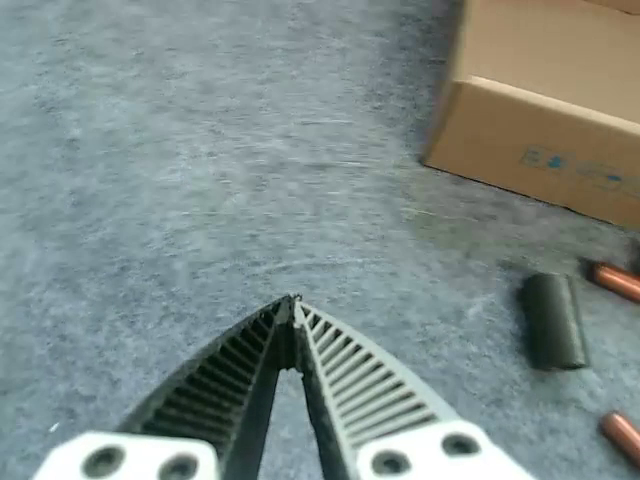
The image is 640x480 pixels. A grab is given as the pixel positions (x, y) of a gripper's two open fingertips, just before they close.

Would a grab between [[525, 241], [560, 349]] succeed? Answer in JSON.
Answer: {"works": false, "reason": "finger_hits_object"}

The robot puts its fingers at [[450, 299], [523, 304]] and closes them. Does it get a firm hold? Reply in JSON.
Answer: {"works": false, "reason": "finger_hits_object"}

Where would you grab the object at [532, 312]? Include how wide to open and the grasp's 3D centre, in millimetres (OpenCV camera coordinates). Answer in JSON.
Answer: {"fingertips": [[498, 321], [596, 328]], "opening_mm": 37, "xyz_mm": [87, 32, 171]}

